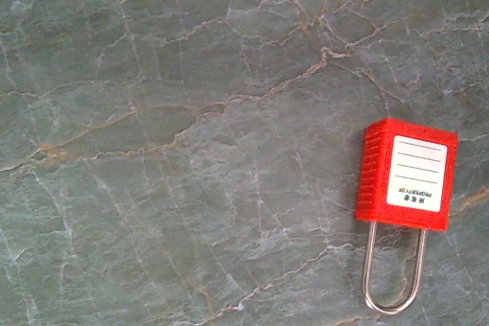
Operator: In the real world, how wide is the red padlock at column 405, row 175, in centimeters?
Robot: Approximately 4.1 cm.
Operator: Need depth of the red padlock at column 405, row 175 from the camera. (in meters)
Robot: It's roughly 0.164 m from the lens.
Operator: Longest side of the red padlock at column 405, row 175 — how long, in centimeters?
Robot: close to 8.7 cm
